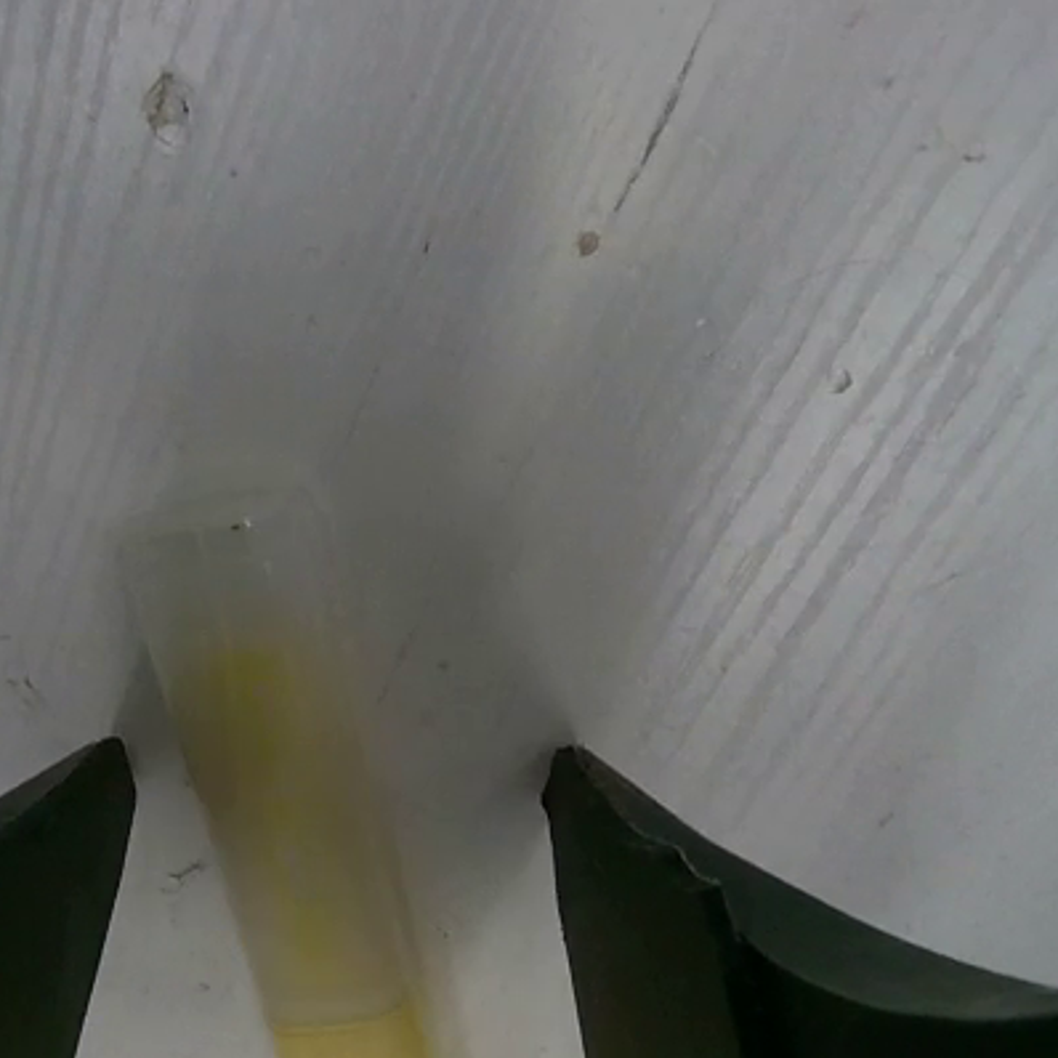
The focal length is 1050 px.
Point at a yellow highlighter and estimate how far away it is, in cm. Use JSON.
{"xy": [229, 578], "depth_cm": 13.6}
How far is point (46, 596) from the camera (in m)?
0.139
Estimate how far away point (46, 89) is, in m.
0.110
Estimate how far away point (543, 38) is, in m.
0.105
